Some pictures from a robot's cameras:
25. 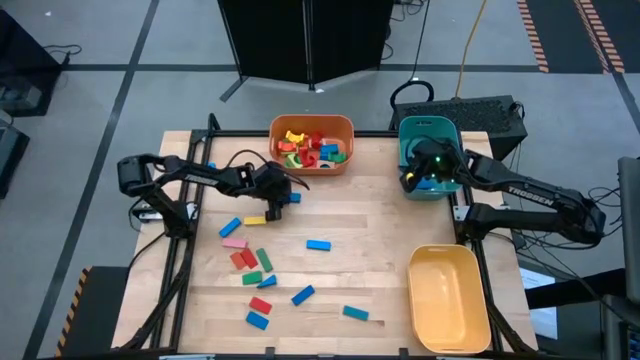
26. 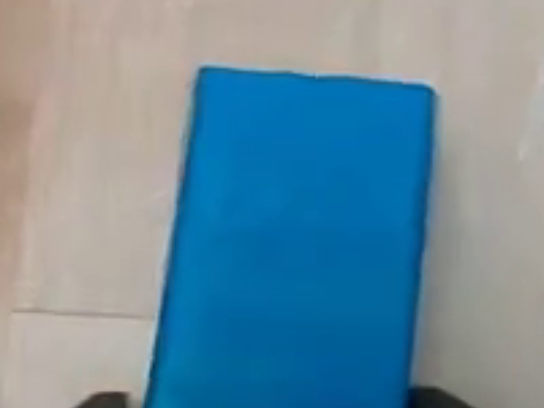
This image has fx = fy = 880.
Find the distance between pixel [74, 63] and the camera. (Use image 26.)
Pixel [74, 63] sits about 111 millimeters away.
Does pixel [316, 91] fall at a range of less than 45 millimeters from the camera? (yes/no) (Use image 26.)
no
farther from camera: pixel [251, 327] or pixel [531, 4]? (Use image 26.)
Pixel [531, 4] is more distant.
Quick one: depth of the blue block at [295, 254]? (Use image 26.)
Looks like 89 millimeters.
